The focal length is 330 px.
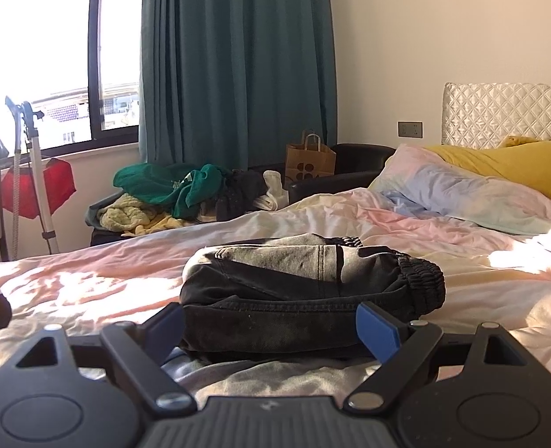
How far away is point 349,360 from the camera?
0.35 m

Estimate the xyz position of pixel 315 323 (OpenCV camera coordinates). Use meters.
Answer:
(0.042, 0.104, 0.336)

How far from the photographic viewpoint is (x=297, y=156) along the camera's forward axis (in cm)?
186.6

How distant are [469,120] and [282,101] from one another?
3.870ft

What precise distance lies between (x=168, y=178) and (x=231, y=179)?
37.0 centimetres

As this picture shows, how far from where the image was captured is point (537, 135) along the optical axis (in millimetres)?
891

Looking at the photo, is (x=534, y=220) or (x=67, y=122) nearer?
(x=534, y=220)

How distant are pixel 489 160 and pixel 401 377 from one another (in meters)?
1.18

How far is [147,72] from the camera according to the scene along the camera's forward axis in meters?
1.56

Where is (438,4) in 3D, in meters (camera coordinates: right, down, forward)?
(0.797, -1.081, 1.203)

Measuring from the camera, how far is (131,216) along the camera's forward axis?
148.9 centimetres

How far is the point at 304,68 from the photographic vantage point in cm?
200.6

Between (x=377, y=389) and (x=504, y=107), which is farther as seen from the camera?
(x=504, y=107)

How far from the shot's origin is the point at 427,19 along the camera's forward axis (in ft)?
4.27

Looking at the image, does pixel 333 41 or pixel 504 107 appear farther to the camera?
pixel 333 41

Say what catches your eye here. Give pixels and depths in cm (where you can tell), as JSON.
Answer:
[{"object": "folded dark trousers", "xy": [310, 295]}, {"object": "bed", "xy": [508, 291], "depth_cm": 44.3}]

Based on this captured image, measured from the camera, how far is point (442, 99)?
1384 mm

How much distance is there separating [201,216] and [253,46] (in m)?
1.12
